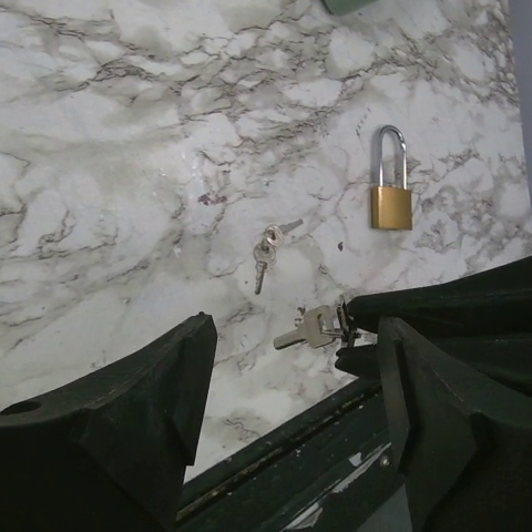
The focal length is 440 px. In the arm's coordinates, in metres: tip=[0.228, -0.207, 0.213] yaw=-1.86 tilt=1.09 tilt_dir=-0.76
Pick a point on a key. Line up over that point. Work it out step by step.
Key: pixel (315, 329)
Spot straight below the gripper: (114, 306)
Error right in the image ≈ 0.027 m
Error up in the image ≈ -0.003 m
Image right, in the arm's axes = (cos(yaw), sin(yaw)) = (cos(-1.86), sin(-1.86)) = (-0.285, -0.958)
Image up, in the arm's axes = (-sin(yaw), cos(yaw)) = (0.958, -0.285)
Move = error right × image right + error up × image up = 0.027 × (-0.285, -0.958) + (-0.003) × (0.958, -0.285) = (-0.011, -0.025) m
Target = tip + move = (0.228, -0.207) + (-0.011, -0.025) = (0.217, -0.232) m
Distance to move = √((-0.011)² + (-0.025)²) = 0.027 m
Lined up already (within 0.02 m)? 0.027 ≥ 0.02, so no
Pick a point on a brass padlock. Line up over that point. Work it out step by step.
Brass padlock: pixel (391, 202)
Spot straight below the gripper: (114, 306)
Error right in the image ≈ 0.276 m
Error up in the image ≈ 0.106 m
Image right, in the arm's axes = (cos(yaw), sin(yaw)) = (cos(-1.86), sin(-1.86)) = (-0.285, -0.958)
Image up, in the arm's axes = (-sin(yaw), cos(yaw)) = (0.958, -0.285)
Move = error right × image right + error up × image up = 0.276 × (-0.285, -0.958) + 0.106 × (0.958, -0.285) = (0.023, -0.295) m
Target = tip + move = (0.228, -0.207) + (0.023, -0.295) = (0.251, -0.502) m
Distance to move = √(0.023² + (-0.295)²) = 0.296 m
Lined up already (within 0.02 m)? 0.296 ≥ 0.02, so no
